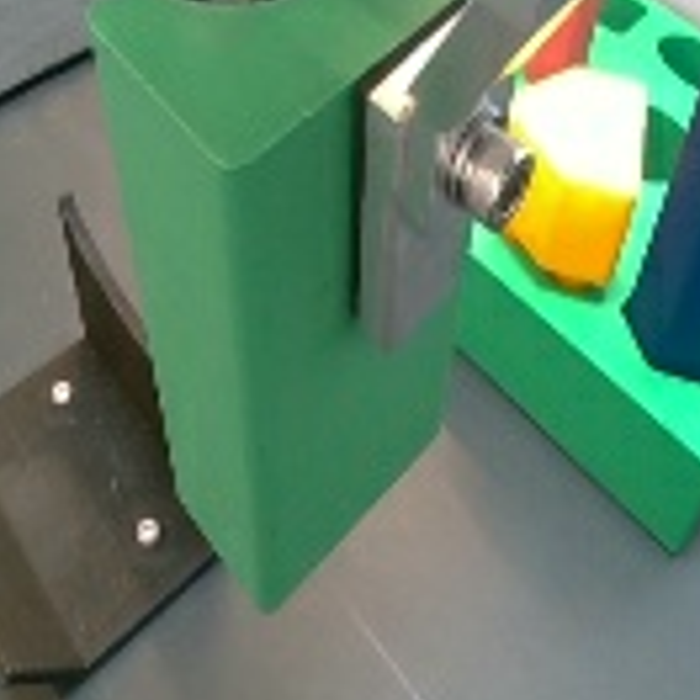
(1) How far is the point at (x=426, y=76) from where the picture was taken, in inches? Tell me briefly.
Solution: Somewhere near 4.4 inches.
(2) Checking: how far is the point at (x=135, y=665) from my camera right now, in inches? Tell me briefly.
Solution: Estimated at 13.2 inches.
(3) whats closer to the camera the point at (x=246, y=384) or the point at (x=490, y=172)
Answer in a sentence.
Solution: Pretty sure it's the point at (x=490, y=172).
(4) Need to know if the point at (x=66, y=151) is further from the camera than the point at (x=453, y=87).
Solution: yes
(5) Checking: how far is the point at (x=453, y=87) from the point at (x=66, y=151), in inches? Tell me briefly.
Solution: Around 17.1 inches, point to point.
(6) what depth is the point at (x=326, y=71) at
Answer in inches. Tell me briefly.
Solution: About 4.5 inches from the camera.
